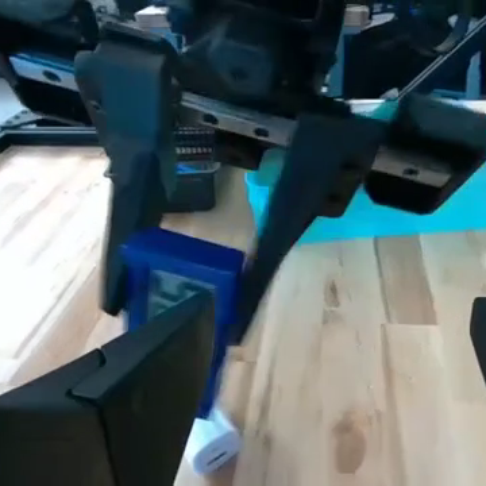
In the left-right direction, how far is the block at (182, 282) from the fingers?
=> Close to 0.046 metres left.
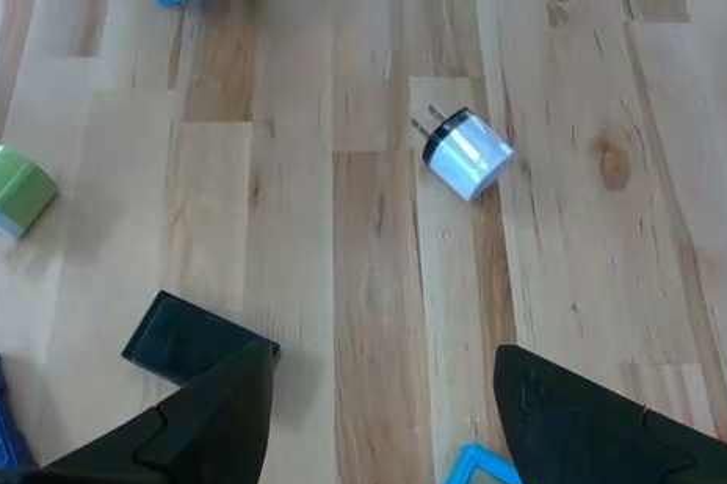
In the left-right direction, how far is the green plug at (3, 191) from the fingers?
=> Close to 0.168 metres left.
